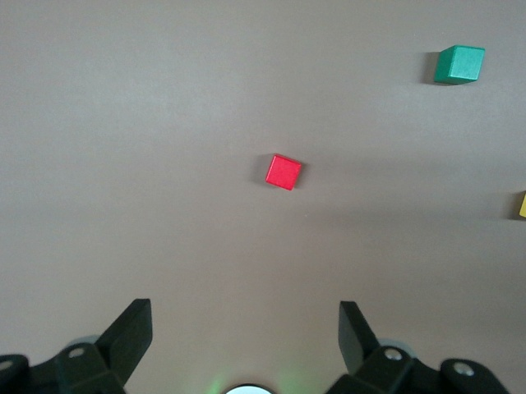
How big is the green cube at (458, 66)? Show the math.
Physical size: about 6.0 cm
Endpoints: (456, 84), (462, 45)
Size in the image = sqrt((462 - 456)^2 + (84 - 45)^2) = 39 px
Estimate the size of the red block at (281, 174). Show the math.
Physical size: about 5.0 cm
Endpoints: (278, 185), (288, 158)
Size in the image = sqrt((288 - 278)^2 + (185 - 158)^2) = 29 px
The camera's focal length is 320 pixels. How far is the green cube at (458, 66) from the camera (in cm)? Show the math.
Distance from the camera = focal length * physical size / size in the image = 320 * 6.0 / 39 = 49.2 cm
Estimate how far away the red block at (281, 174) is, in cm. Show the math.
Distance from the camera = focal length * physical size / size in the image = 320 * 5.0 / 29 = 55.2 cm
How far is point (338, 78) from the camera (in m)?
0.56
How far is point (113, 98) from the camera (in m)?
0.58
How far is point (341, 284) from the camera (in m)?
0.65
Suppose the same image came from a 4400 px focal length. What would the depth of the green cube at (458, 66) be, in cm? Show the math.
Distance from the camera = focal length * physical size / size in the image = 4400 * 6.0 / 39 = 676.9 cm
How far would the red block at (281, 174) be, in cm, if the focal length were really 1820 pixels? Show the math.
Distance from the camera = focal length * physical size / size in the image = 1820 * 5.0 / 29 = 313.8 cm
